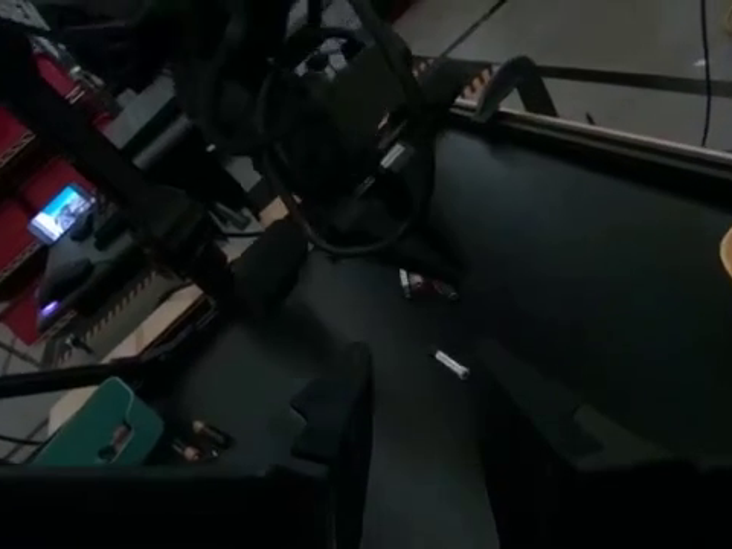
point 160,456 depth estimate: 54.1 centimeters
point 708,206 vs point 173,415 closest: point 708,206
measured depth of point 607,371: 33.2 centimeters
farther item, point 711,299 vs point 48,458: point 48,458
